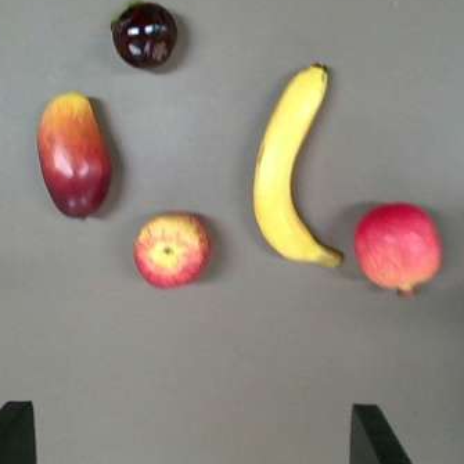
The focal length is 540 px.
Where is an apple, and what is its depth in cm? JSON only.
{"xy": [171, 251], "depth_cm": 49.6}
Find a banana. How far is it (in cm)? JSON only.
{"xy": [279, 219], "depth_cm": 50.1}
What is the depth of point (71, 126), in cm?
50.4
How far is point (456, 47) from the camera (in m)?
0.50
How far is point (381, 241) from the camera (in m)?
0.47
